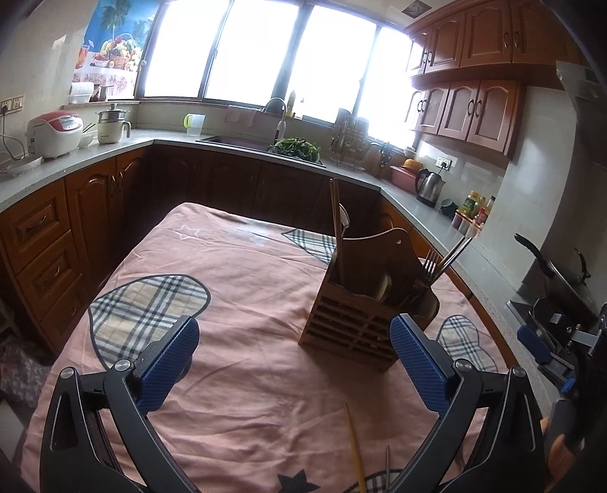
Between the point at (x=147, y=125) and the tabletop at pixel (x=235, y=273), the one that comes first in depth is the tabletop at pixel (x=235, y=273).
The camera sees the point at (x=392, y=307) at a depth of 9.7 inches.
The additional distance from the camera to the point at (x=349, y=179), beyond the point at (x=184, y=377), is 42.4 inches.
The point at (x=226, y=237) lies at roughly 19.6 inches from the camera.
The segment joining the point at (x=197, y=364) and the point at (x=147, y=125) has a length of 83.4 inches.
As the crow flies, the point at (x=184, y=377) to the point at (x=392, y=307) is 9.9 inches.
The camera is separated from the point at (x=197, y=364) by 9.3 inches.
The point at (x=299, y=199) sits 53.7 inches from the camera.
